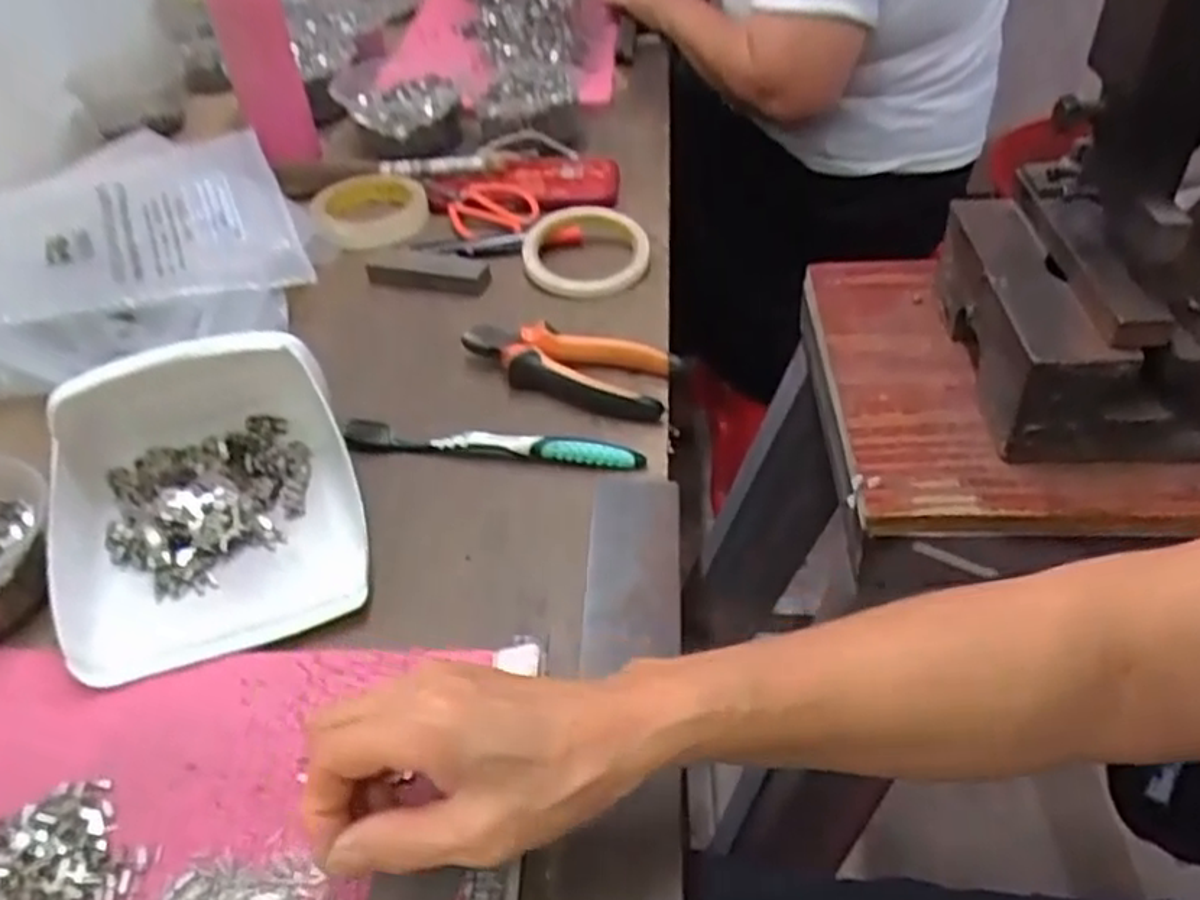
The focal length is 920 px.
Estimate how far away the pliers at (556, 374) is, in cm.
61.4
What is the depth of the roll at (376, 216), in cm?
79.5
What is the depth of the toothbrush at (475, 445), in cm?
56.0
